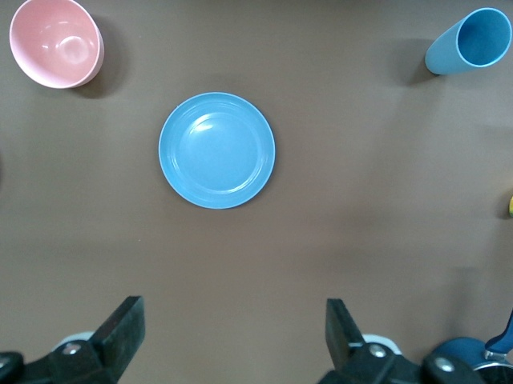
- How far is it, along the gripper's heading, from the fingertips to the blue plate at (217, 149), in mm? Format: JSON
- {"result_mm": 399}
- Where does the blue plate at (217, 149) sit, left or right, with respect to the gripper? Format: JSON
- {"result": "left"}
